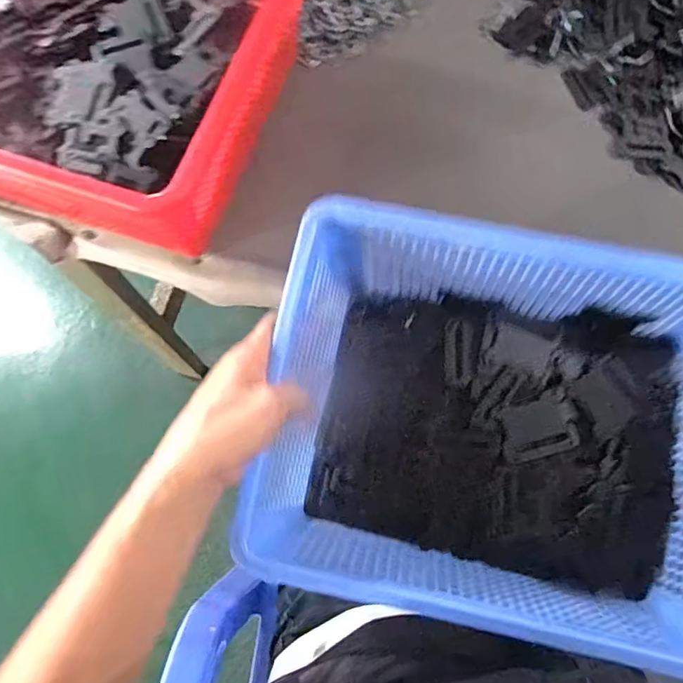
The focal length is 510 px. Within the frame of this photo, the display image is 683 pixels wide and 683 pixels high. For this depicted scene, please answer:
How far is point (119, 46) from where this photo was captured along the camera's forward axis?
47.2 cm

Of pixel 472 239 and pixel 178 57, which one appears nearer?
pixel 472 239

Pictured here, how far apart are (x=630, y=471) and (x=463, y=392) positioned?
126 millimetres

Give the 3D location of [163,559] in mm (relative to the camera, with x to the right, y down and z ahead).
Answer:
(-100, 124, 285)

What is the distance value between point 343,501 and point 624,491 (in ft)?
0.66

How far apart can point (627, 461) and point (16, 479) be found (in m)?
1.31

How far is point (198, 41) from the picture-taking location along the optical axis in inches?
18.42

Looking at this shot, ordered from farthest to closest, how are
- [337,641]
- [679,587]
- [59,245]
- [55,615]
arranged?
[59,245], [337,641], [679,587], [55,615]

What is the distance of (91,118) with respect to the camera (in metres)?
0.44

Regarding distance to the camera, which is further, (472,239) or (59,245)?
(59,245)

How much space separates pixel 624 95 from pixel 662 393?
336 millimetres

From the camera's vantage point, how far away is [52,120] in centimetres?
45.2

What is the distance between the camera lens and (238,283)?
0.50 metres

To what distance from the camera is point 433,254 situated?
13.90 inches

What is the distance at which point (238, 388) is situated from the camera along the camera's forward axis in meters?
0.30

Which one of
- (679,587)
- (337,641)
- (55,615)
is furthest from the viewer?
(337,641)

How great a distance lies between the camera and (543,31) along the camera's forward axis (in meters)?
0.55

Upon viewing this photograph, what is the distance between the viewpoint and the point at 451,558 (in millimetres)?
343

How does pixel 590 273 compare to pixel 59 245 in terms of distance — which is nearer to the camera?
pixel 590 273

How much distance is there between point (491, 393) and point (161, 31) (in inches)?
16.26

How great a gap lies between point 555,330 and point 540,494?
12.0cm

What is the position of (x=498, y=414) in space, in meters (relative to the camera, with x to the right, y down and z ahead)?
(0.113, 0.053, 0.356)

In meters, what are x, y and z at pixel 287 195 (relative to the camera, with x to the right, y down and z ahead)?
(-0.054, -0.148, 0.549)
